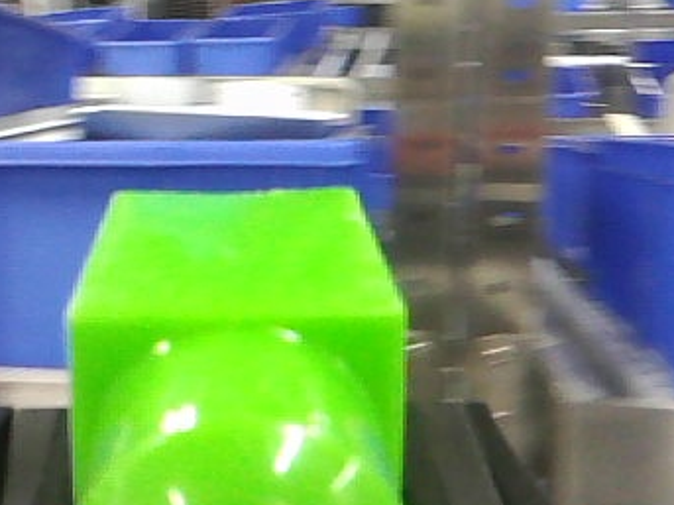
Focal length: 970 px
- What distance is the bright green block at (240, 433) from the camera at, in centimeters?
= 8.1
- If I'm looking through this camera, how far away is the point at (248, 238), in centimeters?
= 11.0
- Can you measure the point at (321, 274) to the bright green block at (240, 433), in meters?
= 0.025
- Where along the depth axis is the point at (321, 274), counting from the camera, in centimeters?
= 10.1
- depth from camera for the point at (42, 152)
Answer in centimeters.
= 60.5
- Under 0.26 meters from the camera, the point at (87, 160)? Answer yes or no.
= No.
